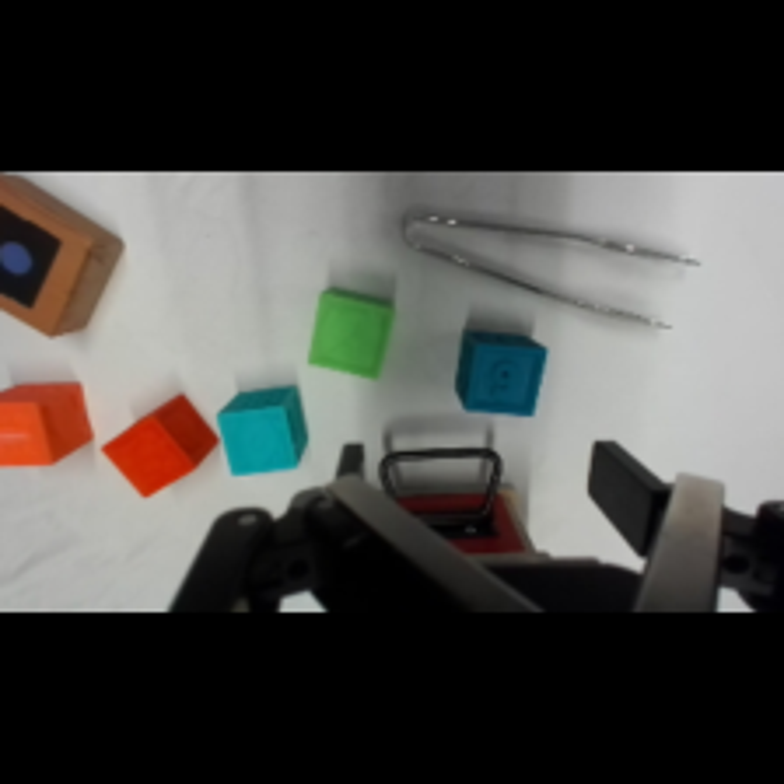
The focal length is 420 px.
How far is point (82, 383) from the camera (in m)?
0.377
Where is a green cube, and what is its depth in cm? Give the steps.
Pixel: (351, 330)
Opposite edges: (342, 369), (358, 297)
Apparent size = sqrt((358 - 342)**2 + (369 - 297)**2) = 74 px
Real size ~ 5.5 cm
Depth = focal length * real size / apparent size = 420 * 5.5 / 74 = 31.2 cm
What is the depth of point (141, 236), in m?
0.341
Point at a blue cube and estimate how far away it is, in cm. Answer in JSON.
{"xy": [502, 372], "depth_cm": 32.6}
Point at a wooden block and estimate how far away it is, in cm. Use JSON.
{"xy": [43, 260], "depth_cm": 31.0}
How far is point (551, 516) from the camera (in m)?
0.422
